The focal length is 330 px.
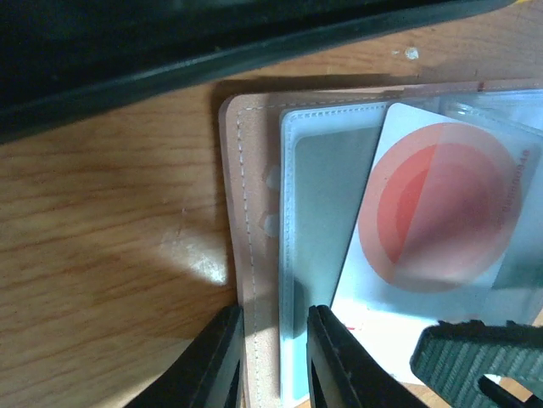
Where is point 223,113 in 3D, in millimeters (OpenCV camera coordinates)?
(-10, -20, 72)

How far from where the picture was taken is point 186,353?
66mm

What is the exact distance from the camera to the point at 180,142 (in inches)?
2.74

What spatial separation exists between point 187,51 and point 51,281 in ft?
0.173

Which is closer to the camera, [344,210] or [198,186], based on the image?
[198,186]

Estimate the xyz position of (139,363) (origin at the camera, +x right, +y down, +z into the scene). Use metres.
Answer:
(-0.031, 0.038, 0.080)

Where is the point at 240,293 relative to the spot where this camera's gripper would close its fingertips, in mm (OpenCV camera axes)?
(-9, -11, -7)

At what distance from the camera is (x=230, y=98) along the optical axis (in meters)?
0.071

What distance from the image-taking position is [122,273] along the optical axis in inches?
2.82

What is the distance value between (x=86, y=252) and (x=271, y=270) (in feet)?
0.150

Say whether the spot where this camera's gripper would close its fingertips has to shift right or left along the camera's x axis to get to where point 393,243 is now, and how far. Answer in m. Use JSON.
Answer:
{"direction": "right", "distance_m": 0.041}

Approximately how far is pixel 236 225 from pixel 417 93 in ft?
0.224

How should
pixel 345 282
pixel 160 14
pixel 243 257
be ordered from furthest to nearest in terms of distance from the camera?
pixel 345 282 > pixel 243 257 > pixel 160 14

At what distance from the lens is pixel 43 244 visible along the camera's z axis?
0.205 ft

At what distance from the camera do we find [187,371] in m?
0.059

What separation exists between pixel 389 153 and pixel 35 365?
10.3 centimetres

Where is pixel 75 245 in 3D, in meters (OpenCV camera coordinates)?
(-0.038, 0.008, 0.065)

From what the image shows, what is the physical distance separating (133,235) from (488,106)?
0.125m

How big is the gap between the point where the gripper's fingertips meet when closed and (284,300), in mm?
8

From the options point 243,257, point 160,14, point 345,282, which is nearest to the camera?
point 160,14

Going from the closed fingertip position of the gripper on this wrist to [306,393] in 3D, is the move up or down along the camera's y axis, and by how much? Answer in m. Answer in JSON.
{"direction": "down", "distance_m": 0.032}

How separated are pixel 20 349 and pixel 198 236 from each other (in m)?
0.041

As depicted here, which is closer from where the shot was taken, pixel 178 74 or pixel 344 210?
pixel 178 74

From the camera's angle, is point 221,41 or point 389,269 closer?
point 221,41

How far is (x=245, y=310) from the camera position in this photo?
90mm

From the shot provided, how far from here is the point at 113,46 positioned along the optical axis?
58mm

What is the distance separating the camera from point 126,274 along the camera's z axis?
72 mm
